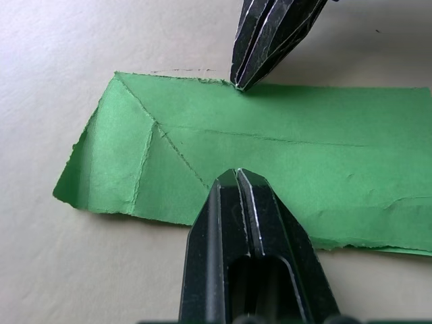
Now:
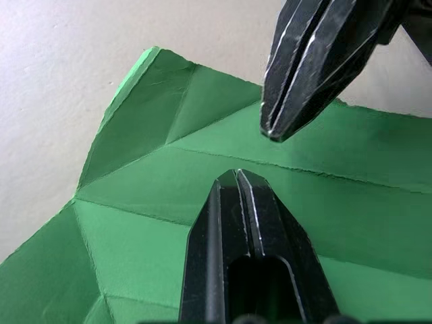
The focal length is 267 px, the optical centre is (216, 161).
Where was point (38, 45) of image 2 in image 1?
out of view
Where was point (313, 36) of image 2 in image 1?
moved
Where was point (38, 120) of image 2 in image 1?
[109, 12]
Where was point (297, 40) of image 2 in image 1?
moved
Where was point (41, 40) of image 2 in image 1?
out of view
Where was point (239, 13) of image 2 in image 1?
out of view
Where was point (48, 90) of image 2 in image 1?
out of view
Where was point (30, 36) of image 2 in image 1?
out of view
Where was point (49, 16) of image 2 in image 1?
out of view
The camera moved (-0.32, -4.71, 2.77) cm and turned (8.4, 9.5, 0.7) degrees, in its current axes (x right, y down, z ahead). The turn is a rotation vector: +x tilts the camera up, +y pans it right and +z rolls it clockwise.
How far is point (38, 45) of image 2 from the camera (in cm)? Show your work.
Match in image 1: out of view, so can't triangulate
Depth ≈ 16.9 cm
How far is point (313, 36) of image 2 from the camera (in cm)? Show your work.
Match in image 1: it moved, so can't triangulate
Depth ≈ 7.9 cm
